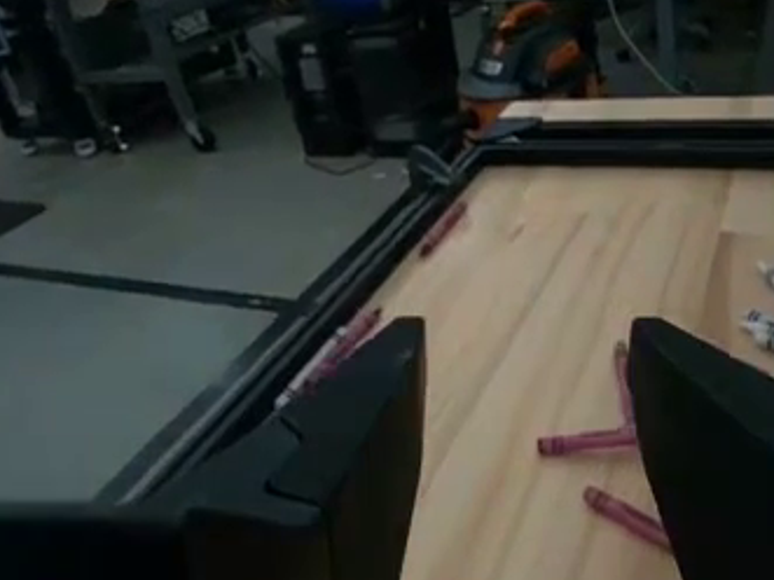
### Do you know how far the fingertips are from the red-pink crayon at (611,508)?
301 mm

